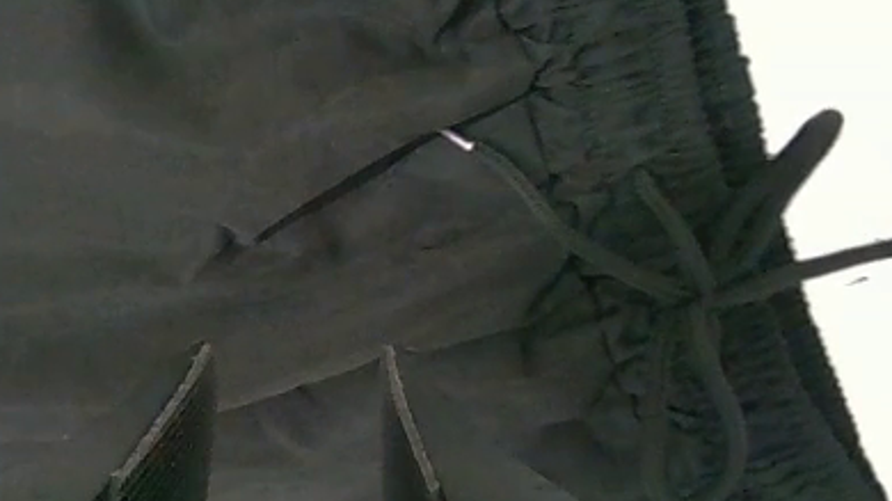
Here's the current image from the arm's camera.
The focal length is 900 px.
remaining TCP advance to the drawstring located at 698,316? 2.1 in
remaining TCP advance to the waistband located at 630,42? 3.8 in
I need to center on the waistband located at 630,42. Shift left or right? right
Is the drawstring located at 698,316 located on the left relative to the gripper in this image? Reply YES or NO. NO
